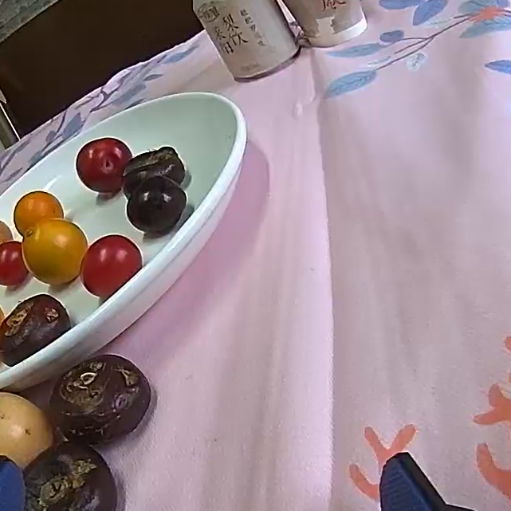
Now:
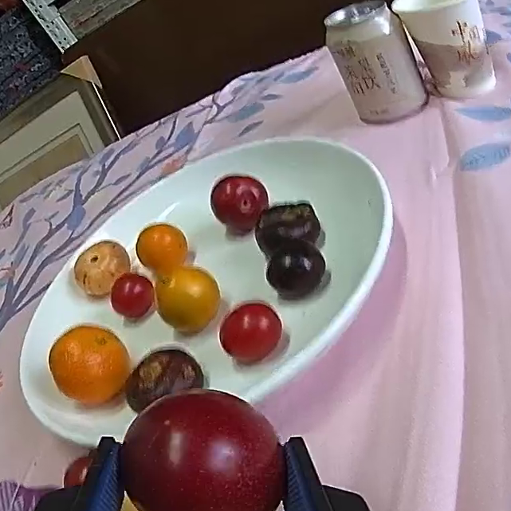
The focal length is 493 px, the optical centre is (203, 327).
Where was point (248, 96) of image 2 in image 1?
[132, 81]
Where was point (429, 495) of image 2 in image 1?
[301, 396]
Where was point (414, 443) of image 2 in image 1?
[280, 343]
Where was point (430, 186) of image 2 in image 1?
[296, 119]
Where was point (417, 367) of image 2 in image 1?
[280, 272]
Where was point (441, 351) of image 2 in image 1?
[304, 253]
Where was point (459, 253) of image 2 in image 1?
[322, 166]
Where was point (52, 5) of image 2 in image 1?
out of view
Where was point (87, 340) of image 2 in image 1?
out of view
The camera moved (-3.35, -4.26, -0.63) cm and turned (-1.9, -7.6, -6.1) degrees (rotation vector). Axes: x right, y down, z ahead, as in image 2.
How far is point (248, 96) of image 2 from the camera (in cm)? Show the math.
Same point in image 1: (132, 81)
Lens distortion: too large to triangulate
Depth: about 52.1 cm
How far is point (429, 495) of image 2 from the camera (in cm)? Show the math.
Same point in image 1: (301, 396)
Lens distortion: too large to triangulate
Depth: about 16.5 cm
